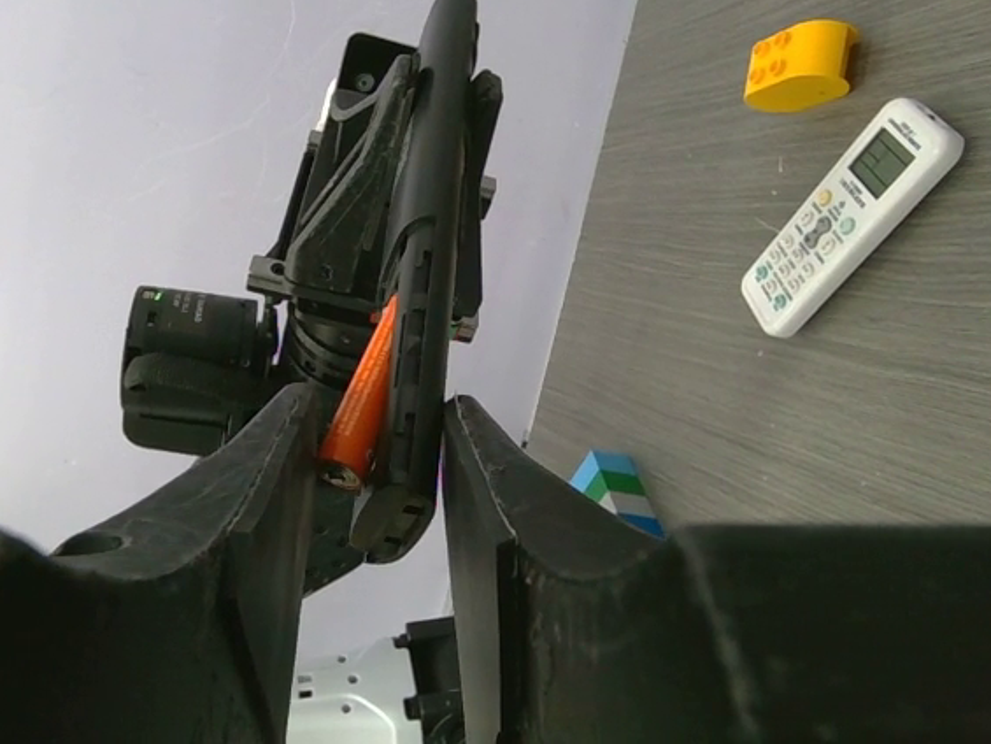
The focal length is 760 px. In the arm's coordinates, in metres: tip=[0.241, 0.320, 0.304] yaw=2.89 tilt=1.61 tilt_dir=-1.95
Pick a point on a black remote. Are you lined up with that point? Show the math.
Black remote: at (435, 167)
Where the gripper would land if lowered vertically: right of the picture
Error right in the picture: about 0.028 m, ignoring height (the point only appears left of the landing spot because of the viewpoint)
Error up in the picture: about 0.048 m
Picture right, in the arm's axes = (cos(yaw), sin(yaw)) = (cos(2.89), sin(2.89)) = (-0.969, 0.249)
Picture up, in the arm's axes = (-sin(yaw), cos(yaw)) = (-0.249, -0.969)
Move = error right * picture right + error up * picture up = 0.028 * (-0.969, 0.249) + 0.048 * (-0.249, -0.969) = (-0.039, -0.040) m
Goal = tip + move = (0.241, 0.320) + (-0.039, -0.040) = (0.202, 0.280) m
Length of the move = sqrt((-0.039)^2 + (-0.040)^2) = 0.056 m
Lined up (within 0.02 m)? 0.056 >= 0.02, so no
